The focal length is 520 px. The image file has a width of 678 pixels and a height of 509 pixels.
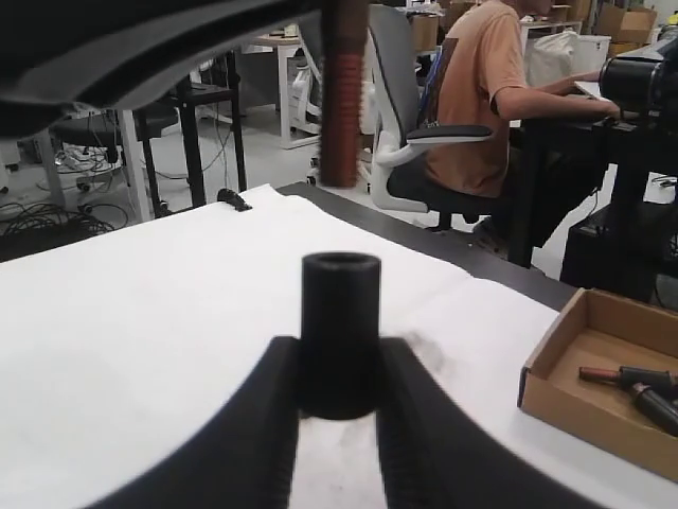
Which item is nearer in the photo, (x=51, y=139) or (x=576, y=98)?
(x=576, y=98)

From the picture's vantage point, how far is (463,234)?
1.990 m

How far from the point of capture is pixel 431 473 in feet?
0.222

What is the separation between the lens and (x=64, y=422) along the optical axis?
40.3 centimetres

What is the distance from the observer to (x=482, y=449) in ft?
0.243

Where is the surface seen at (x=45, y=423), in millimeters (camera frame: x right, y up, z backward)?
(-227, -148, -402)

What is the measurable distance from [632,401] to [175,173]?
9.060 ft

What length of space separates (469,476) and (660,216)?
202.0 cm

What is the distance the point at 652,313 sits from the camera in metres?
0.475

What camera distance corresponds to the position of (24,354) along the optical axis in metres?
0.479

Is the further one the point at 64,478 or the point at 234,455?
the point at 64,478

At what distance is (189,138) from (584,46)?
3.844 m

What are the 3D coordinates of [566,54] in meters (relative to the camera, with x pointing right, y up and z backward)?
(1.988, 1.547, -4.583)

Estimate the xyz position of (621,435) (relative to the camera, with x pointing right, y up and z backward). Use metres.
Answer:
(0.197, -0.143, -0.365)

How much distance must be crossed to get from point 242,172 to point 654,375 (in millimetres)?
2085

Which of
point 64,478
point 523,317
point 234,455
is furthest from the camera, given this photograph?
point 523,317

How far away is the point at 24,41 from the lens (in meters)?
0.074

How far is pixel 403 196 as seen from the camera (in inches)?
70.93

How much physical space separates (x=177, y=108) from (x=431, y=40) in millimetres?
1764

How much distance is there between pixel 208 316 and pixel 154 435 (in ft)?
0.510

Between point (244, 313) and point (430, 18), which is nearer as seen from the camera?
point (244, 313)

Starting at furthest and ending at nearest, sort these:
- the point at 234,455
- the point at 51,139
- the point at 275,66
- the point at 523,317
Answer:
1. the point at 275,66
2. the point at 51,139
3. the point at 523,317
4. the point at 234,455

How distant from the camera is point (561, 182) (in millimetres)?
1543
